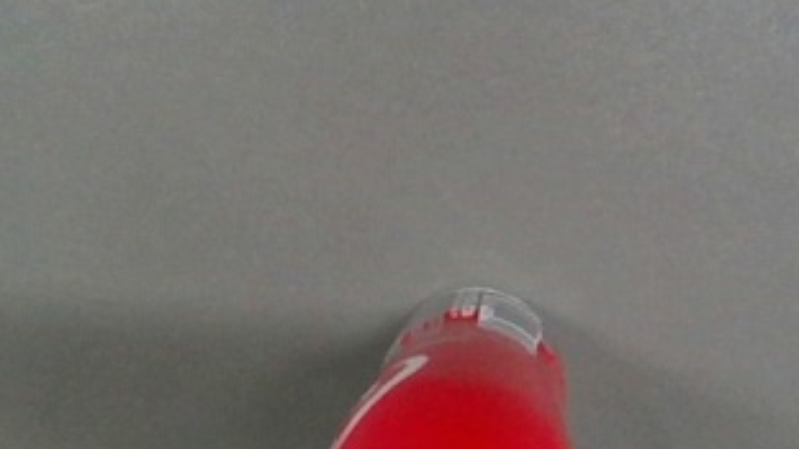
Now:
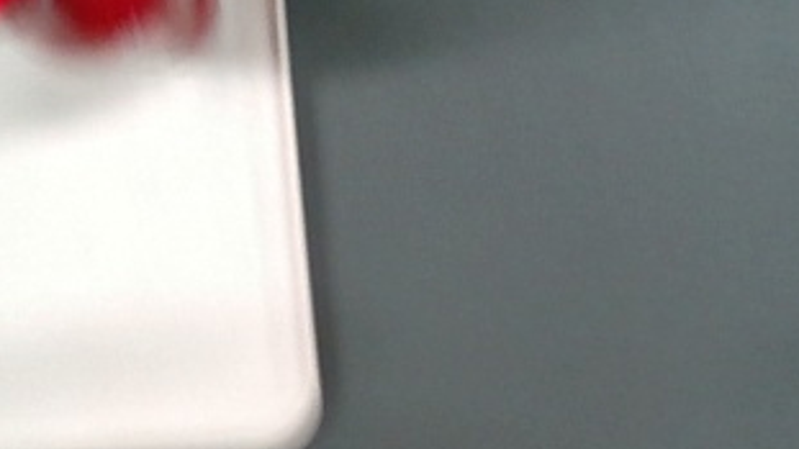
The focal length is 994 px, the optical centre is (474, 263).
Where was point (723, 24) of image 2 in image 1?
out of view
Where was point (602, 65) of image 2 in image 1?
out of view
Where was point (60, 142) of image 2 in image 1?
out of view
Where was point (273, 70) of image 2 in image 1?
out of view
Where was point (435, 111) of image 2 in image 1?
out of view
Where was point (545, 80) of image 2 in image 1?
out of view
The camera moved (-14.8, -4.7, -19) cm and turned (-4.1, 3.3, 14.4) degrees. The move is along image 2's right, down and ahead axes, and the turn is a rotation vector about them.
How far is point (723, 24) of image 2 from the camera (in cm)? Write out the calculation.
In image 1: out of view, so can't triangulate
Estimated depth ~ 45.0 cm
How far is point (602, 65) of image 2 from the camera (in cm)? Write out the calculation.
In image 1: out of view, so can't triangulate
Estimated depth ~ 45.1 cm
